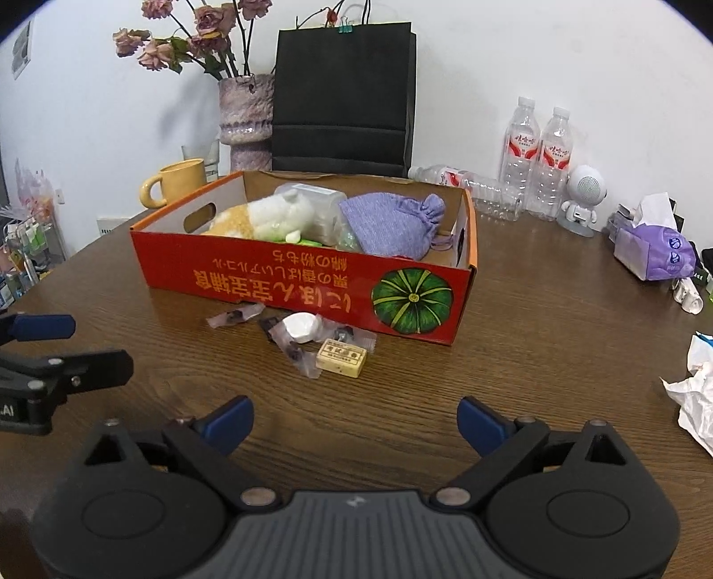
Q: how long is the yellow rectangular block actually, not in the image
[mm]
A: 33 mm
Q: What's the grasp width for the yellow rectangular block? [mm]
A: 23 mm
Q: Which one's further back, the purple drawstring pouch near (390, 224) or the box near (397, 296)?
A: the purple drawstring pouch
